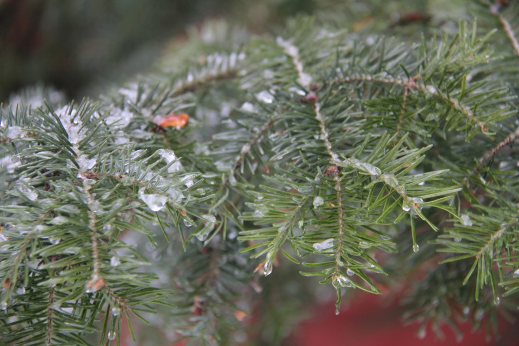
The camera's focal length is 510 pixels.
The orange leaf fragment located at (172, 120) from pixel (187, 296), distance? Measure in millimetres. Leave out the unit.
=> 88
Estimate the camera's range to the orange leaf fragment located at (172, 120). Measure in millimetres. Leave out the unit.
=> 226
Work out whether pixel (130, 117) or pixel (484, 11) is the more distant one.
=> pixel (484, 11)
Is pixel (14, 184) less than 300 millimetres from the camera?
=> yes
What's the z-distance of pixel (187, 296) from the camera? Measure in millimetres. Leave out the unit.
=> 250
